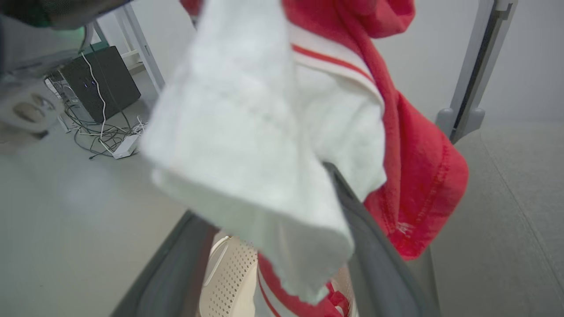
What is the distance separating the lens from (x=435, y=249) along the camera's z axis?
1.323ft

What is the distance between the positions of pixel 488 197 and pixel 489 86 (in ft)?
1.48

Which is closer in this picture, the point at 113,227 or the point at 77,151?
the point at 113,227

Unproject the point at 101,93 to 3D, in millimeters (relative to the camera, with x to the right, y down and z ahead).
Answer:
(-1389, -495, 1616)

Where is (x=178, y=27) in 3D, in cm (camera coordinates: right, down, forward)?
(-32.8, -41.7, 67.3)

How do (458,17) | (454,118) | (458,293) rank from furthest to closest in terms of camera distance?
(454,118) → (458,17) → (458,293)

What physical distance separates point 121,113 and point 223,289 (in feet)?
6.09

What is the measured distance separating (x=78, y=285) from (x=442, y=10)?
122.3cm

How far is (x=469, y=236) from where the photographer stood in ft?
0.98

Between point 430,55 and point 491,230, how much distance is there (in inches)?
18.60

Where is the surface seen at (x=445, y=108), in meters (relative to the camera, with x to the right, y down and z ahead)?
(0.484, -0.145, 0.616)

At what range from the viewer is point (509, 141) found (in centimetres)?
32.6

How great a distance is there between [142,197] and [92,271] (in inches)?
11.69

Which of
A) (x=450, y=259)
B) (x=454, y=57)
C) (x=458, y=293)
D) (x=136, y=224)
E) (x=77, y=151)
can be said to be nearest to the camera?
(x=458, y=293)

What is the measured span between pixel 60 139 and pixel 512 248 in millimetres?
2268

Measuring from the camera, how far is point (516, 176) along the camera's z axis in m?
0.28

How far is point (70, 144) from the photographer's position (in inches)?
54.75

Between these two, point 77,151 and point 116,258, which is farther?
point 77,151

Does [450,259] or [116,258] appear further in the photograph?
[116,258]

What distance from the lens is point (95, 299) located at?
0.56 metres

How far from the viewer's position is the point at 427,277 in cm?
49.7

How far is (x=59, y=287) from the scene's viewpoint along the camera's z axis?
1.971ft

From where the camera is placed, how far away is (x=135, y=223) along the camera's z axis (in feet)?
2.50
